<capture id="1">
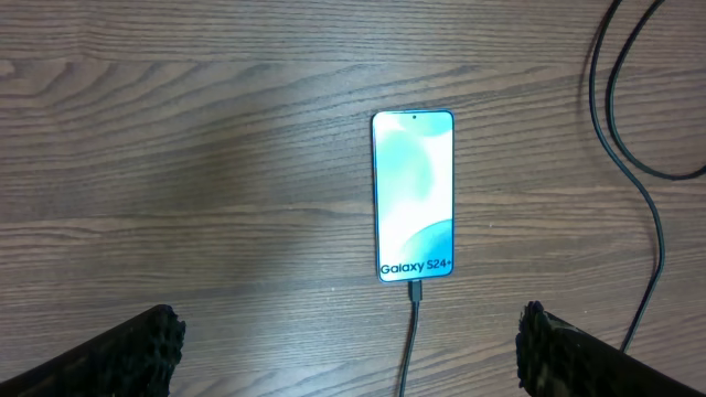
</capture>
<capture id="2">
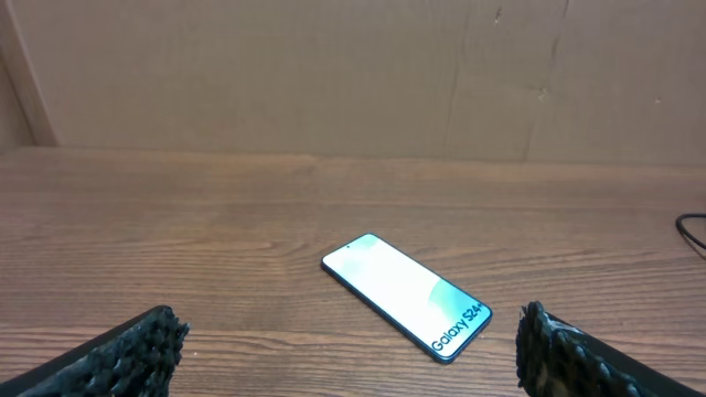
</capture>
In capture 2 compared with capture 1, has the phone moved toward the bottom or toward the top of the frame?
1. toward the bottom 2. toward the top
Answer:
1
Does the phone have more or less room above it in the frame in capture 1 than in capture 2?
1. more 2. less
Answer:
2
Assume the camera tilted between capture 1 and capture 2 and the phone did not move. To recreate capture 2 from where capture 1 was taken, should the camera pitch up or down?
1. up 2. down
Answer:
1
